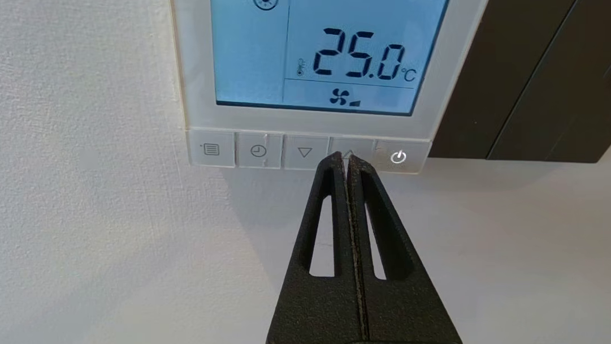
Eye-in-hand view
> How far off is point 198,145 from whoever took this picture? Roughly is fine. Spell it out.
One hundred twenty-four millimetres.
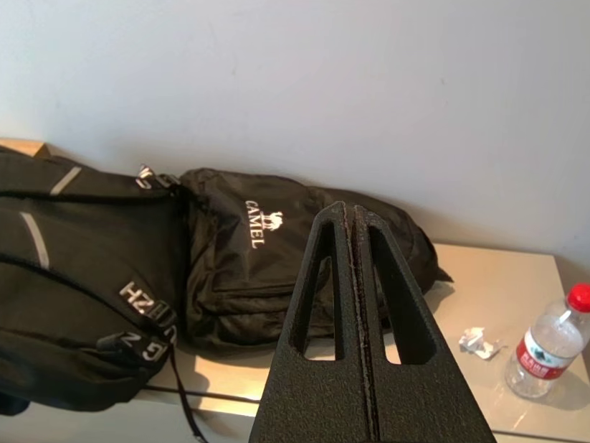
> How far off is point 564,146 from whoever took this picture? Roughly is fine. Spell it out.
Six hundred sixty-two millimetres.
